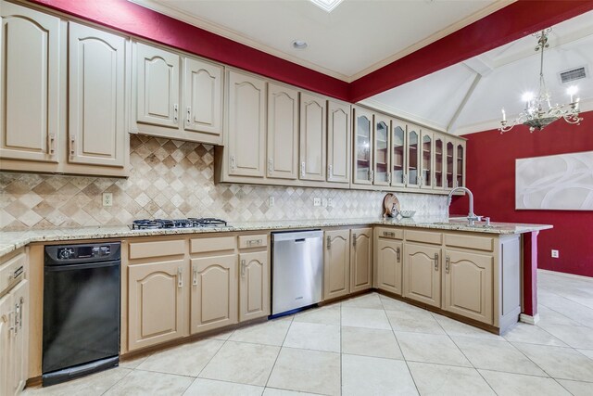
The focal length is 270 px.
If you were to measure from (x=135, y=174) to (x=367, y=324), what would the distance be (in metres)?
2.47

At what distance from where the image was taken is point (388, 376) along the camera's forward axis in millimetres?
1723

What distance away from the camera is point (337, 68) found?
317 cm

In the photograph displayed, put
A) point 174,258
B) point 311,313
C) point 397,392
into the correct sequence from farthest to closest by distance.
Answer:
point 311,313 > point 174,258 > point 397,392

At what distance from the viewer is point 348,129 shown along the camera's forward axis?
3475mm

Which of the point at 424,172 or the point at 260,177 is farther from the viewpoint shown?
the point at 424,172

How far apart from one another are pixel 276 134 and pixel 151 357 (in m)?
2.20

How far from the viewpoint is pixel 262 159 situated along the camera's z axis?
9.11 ft

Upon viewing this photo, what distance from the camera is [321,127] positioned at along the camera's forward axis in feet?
10.5

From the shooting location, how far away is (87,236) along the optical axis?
1.71 metres

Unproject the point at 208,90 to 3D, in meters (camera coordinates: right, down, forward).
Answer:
(-0.80, -0.97, 2.44)

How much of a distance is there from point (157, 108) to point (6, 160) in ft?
3.26

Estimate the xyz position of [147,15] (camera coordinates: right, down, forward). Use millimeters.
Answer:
(-1195, -1466, 2176)

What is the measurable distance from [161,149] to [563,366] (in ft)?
11.5

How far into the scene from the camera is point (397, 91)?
374 centimetres

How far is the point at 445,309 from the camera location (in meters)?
2.65

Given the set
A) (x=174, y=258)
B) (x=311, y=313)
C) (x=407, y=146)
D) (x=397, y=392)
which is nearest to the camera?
(x=397, y=392)

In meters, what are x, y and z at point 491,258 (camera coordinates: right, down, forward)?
(1.68, 0.52, 2.33)

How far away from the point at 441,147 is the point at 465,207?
1.41m

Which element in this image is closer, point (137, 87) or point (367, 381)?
point (367, 381)

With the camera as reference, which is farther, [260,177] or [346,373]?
[260,177]

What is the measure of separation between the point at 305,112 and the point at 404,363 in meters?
2.51

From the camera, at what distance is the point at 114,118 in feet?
6.72
